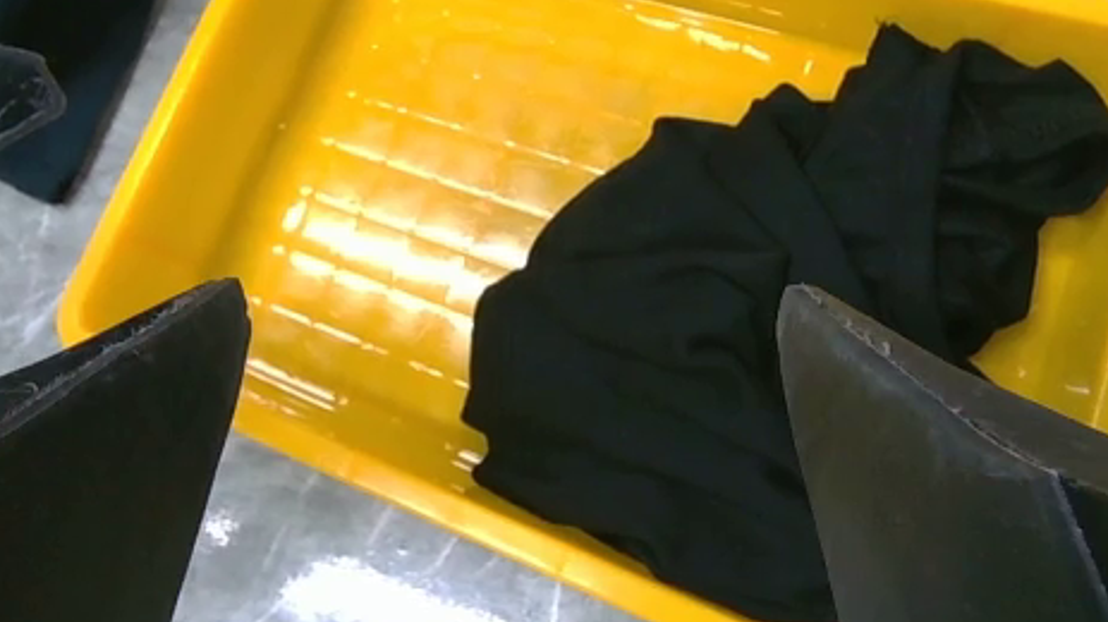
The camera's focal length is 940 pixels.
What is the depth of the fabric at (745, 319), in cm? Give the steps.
Real size ≈ 20.9 cm
Edge pixels: (607, 541), (918, 44)
Size in the image = √((918 − 607)² + (541 − 44)²) = 586 px
Depth = focal length × real size / size in the image = 940 × 20.9 / 586 = 33.5 cm
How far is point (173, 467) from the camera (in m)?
0.122
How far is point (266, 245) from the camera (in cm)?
42.9
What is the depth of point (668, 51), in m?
0.411
